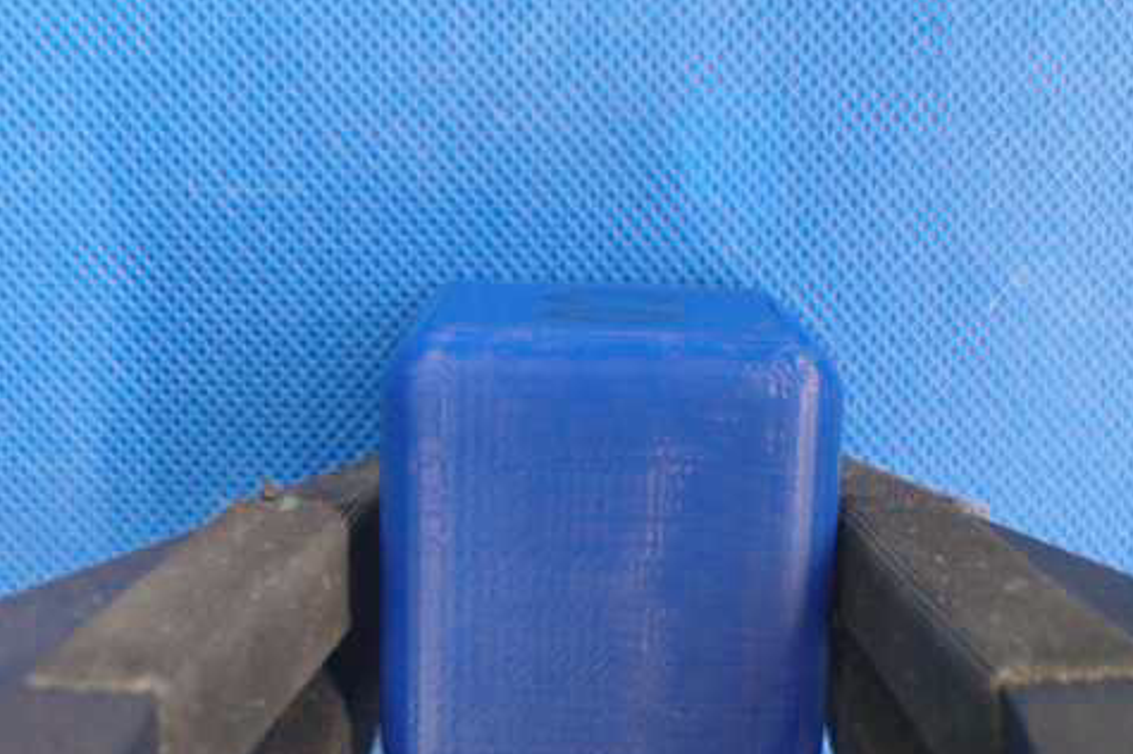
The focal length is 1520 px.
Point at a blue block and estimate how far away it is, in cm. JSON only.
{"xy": [611, 459], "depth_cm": 12.2}
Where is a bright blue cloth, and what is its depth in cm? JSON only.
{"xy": [1029, 125], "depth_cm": 15.6}
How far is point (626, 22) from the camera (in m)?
0.15
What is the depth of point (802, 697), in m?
0.13
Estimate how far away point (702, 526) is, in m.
0.12
